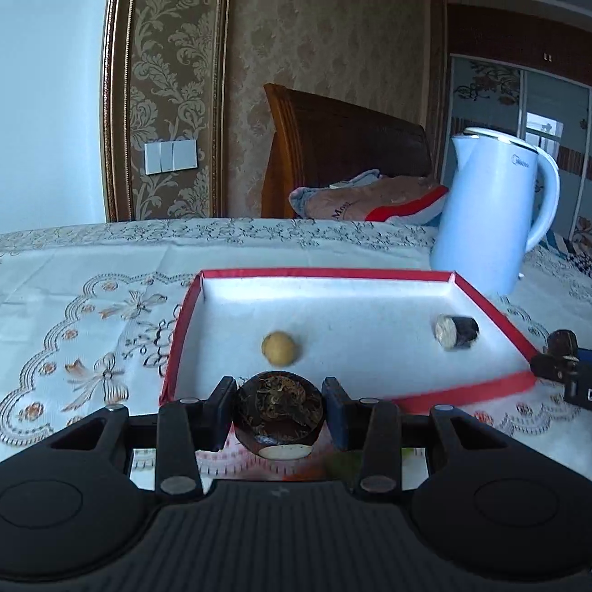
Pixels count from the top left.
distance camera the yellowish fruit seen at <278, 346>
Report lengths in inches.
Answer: Approximately 10.7 in.
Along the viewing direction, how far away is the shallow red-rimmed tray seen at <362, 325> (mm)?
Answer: The camera is 340 mm from the shallow red-rimmed tray seen at <362, 325>.
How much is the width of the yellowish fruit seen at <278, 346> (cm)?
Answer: Somewhere near 3.0 cm.
